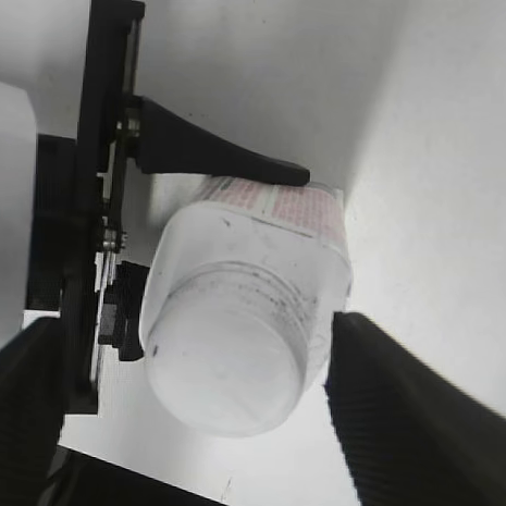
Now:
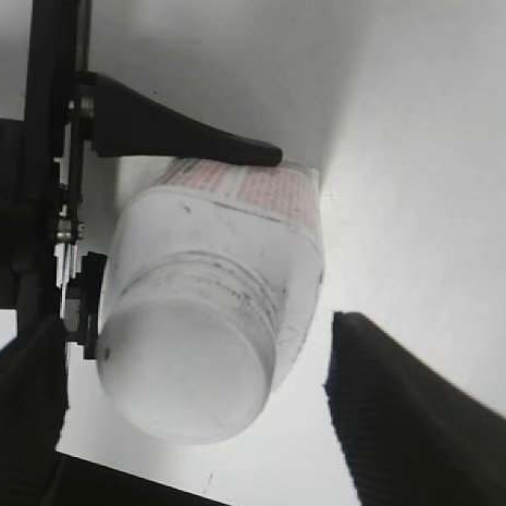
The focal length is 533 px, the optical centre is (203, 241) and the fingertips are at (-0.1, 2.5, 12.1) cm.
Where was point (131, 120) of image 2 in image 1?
[173, 140]
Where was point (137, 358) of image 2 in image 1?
[182, 356]
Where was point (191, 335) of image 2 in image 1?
[232, 336]
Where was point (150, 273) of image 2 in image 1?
[194, 280]
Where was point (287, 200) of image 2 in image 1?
[317, 218]
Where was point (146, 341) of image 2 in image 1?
[191, 340]
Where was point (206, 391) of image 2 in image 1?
[244, 388]
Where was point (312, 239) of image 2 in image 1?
[341, 254]
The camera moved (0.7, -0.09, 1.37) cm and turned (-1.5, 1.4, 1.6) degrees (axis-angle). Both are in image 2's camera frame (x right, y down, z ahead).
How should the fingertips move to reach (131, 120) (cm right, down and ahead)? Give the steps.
Same point in image 1: (173, 140)
Lens distortion: small
Without the rotation = (173, 140) rotated by (1.5, -1.4, -1.6) degrees = (157, 126)
Shift in x = 157 - 131 = 26 px
Pixels from centre = 157 - 203 = -46 px
Depth = (focal length · move right - pixels from centre · move ahead) / shift = (533 · 0.7 - (-46) · 1.37) / 26 = (373.1 - (-63.02)) / 26 = 436.12 / 26 = 16.8 cm
Right of the camera = (x - centre x) · depth / focal length = (131 - 203) · 16.8 / 533 = -2.3 cm
Down from the camera = (y - centre y) · depth / focal length = (120 - 241) · 16.8 / 533 = -3.8 cm
Offset = (right, down, depth) - fingertips = (-2.3, -3.8, 16.8) - (-0.1, 2.5, 12.1) = (-2.2, -6.3, 4.7) cm
Would the fingertips close on that exact spot? no
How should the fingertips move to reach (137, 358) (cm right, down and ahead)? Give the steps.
Same point in image 1: (182, 356)
Lens distortion: small
Without the rotation = (182, 356) rotated by (1.5, -1.4, -1.6) degrees = (172, 342)
Shift in x = 172 - 137 = 35 px
Pixels from centre = 172 - 203 = -31 px
Depth = (focal length · move right - pixels from centre · move ahead) / shift = (533 · 0.7 - (-31) · 1.37) / 35 = (373.1 - (-42.47)) / 35 = 415.57 / 35 = 11.9 cm
Right of the camera = (x - centre x) · depth / focal length = (137 - 203) · 11.9 / 533 = -1.5 cm
Down from the camera = (y - centre y) · depth / focal length = (358 - 241) · 11.9 / 533 = 2.6 cm
Offset = (right, down, depth) - fingertips = (-1.5, 2.6, 11.9) - (-0.1, 2.5, 12.1) = (-1.4, 0.1, -0.2) cm
Would the fingertips close on that exact spot? yes
